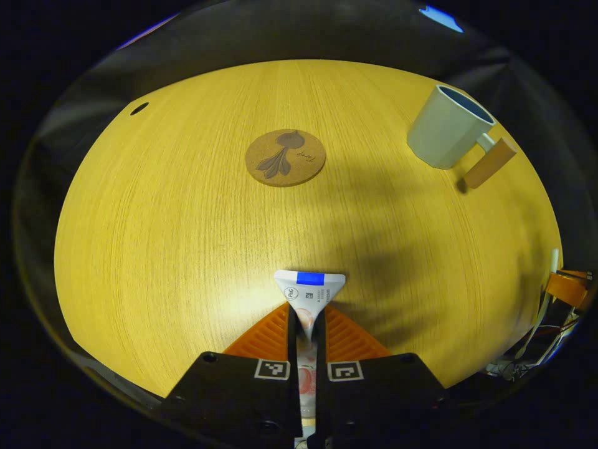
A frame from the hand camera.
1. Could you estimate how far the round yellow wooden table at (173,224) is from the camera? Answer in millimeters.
Estimated at 181 millimeters.
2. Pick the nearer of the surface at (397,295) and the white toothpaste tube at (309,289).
The white toothpaste tube at (309,289) is nearer the lens.
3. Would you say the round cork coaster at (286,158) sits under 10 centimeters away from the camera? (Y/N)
N.
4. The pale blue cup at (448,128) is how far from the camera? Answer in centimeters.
It's roughly 14.1 centimeters from the lens.
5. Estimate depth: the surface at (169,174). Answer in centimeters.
I'd estimate 20.4 centimeters.
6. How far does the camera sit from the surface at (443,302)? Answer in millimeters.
148 millimeters or so.
